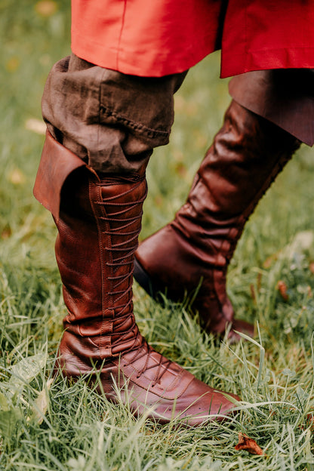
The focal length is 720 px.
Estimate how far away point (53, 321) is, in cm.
120.8
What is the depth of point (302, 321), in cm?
126.7
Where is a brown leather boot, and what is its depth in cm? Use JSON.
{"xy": [109, 293], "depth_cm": 102.0}
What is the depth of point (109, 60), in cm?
86.8
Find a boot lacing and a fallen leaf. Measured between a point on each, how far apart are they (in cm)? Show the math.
Boot lacing: pixel (119, 280), depth ≈ 102.6 cm
Fallen leaf: pixel (42, 401), depth ≈ 95.0 cm
Gap in the image plane ≈ 18.4 cm
Depth gap = 102.6 − 95.0 = 7.6 cm
Distance = √(gap in the image plane² + depth gap²) = √(18.4² + 7.6²) = 19.9 cm
